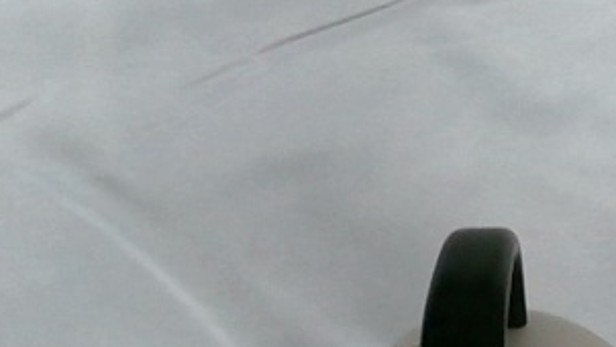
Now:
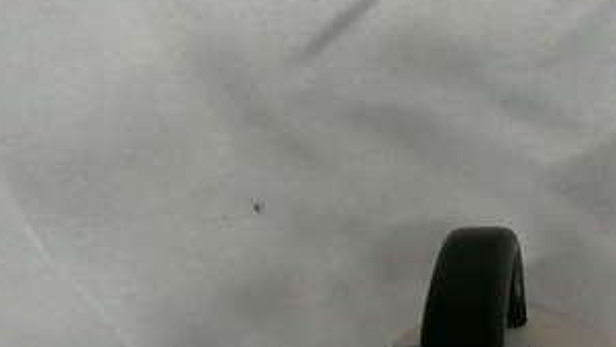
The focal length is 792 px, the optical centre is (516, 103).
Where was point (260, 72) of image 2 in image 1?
out of view
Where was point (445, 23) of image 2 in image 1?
[68, 127]
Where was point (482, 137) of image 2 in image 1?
[86, 196]
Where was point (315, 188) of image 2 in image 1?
out of view
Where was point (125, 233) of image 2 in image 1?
out of view
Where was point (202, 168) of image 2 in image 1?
out of view
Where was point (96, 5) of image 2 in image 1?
out of view
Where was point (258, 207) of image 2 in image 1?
out of view
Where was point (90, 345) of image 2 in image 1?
out of view
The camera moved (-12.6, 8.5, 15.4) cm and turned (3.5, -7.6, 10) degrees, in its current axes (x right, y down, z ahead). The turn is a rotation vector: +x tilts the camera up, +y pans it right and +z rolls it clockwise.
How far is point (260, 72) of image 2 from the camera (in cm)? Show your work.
Same point in image 1: out of view, so can't triangulate
Depth by eye ≈ 22.7 cm
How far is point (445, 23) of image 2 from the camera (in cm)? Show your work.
Same point in image 1: (68, 127)
Lens distortion: small
Corrected for the turn = (68, 127) rotated by (-3.5, 7.6, -10) degrees = (209, 237)
Shift in x = 209 - 445 = -236 px
Pixels from centre = 209 - 516 = -307 px
Depth = (focal length · move right - pixels from centre · move ahead) / shift = (792 · (-12.6) - (-307) · 15.4) / (-236) = (-9979.2 - (-4727.8)) / (-236) = -5251.4 / (-236) = 22.3 cm
